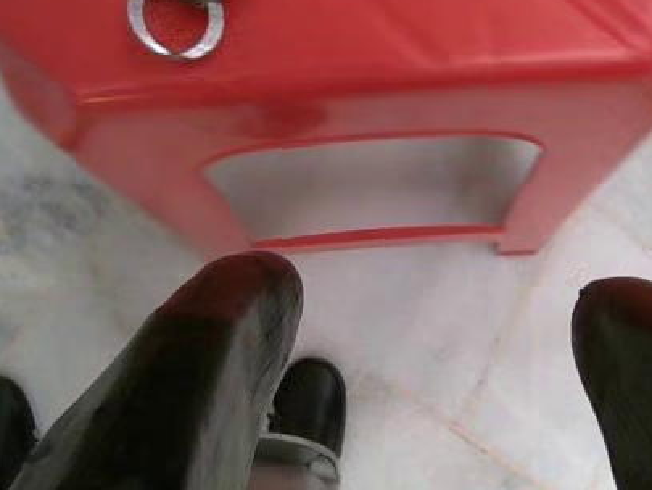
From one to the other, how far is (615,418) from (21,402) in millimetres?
664

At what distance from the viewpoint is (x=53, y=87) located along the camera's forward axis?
0.218 meters

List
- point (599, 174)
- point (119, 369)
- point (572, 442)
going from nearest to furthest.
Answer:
point (119, 369)
point (599, 174)
point (572, 442)

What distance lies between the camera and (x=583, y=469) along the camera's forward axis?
0.594 meters

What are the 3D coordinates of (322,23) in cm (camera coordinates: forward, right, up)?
(20.9, -0.1, 7.1)

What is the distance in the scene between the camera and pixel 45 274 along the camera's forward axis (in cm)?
65.8

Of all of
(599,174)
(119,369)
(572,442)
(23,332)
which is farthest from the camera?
(23,332)

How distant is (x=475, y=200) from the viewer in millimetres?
612

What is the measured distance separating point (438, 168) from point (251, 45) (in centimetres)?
42.5

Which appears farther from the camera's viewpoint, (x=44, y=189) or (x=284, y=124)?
(x=44, y=189)

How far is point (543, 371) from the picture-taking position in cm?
60.4

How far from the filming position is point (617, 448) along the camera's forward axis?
0.084m

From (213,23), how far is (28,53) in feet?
0.204

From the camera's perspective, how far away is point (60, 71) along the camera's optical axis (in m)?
0.217

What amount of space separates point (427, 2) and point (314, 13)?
0.036 metres

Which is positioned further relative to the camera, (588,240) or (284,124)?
(588,240)

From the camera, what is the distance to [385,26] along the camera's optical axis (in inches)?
8.18

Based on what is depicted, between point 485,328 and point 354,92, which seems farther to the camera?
point 485,328

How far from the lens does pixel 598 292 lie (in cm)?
9.3

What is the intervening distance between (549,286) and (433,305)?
114 millimetres

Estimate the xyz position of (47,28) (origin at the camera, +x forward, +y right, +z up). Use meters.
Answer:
(0.218, -0.089, 0.070)

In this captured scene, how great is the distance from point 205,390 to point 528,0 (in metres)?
0.185

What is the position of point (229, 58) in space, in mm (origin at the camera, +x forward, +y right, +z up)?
(211, -31, 59)
